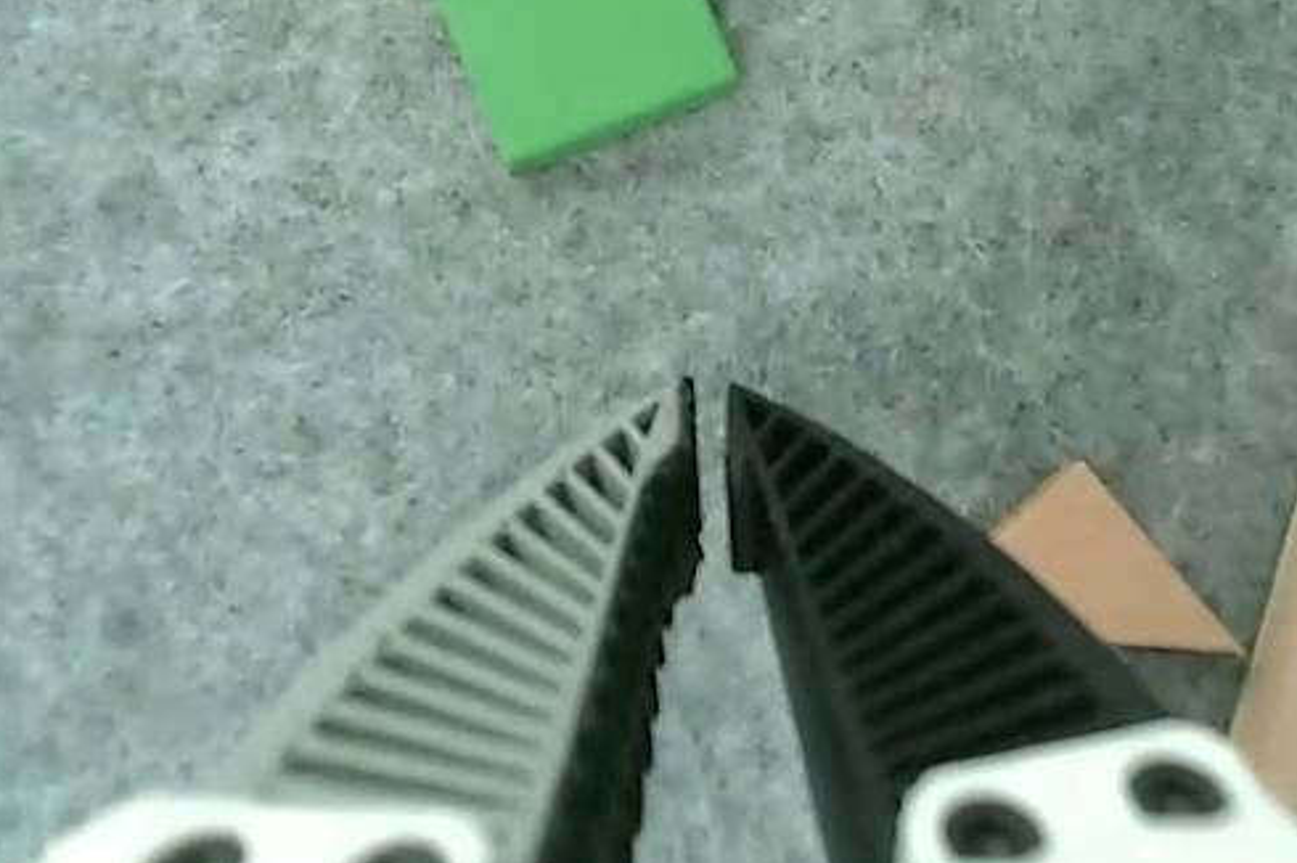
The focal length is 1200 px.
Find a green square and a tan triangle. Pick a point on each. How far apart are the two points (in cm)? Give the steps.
Green square: pixel (573, 19), depth ≈ 17.2 cm
Tan triangle: pixel (1110, 562), depth ≈ 16.6 cm
Offset across the image ≈ 10.7 cm
Depth offset = 17.2 − 16.6 = 0.6 cm
Distance = √(offset across the image² + depth offset²) = √(10.7² + 0.6²) = 10.7 cm
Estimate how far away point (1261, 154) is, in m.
0.182
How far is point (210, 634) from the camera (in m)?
0.165
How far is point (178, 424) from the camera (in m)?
0.169
